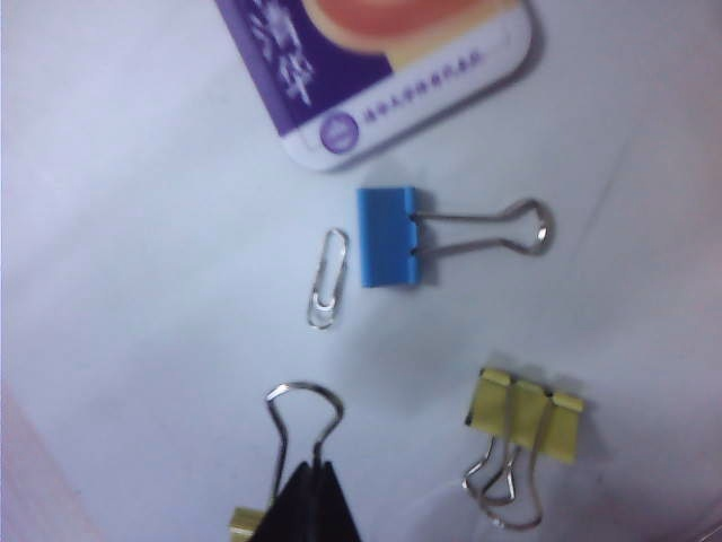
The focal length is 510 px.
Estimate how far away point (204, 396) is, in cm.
15.5
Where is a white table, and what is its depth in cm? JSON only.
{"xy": [137, 339], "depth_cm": 15.8}
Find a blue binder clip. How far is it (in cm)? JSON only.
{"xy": [390, 236], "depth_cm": 13.2}
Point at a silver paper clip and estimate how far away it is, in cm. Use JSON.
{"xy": [326, 279], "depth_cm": 14.4}
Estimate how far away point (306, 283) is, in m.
0.145
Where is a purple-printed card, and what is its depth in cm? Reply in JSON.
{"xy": [384, 67], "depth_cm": 13.2}
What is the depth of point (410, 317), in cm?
14.0
